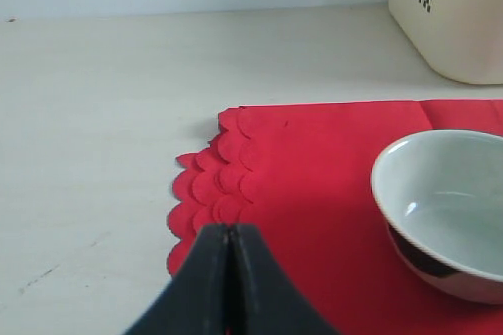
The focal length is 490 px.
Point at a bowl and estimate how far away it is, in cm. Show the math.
Pixel: (469, 212)
Edge pixels: (460, 130), (460, 297)
Size in pixels = 297 - 130 = 167 px
Actual size: about 10.4 cm
Depth = focal length * actual size / size in pixels = 490 * 10.4 / 167 = 30.5 cm
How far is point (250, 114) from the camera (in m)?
0.45
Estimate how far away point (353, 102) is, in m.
0.45
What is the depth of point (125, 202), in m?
0.37
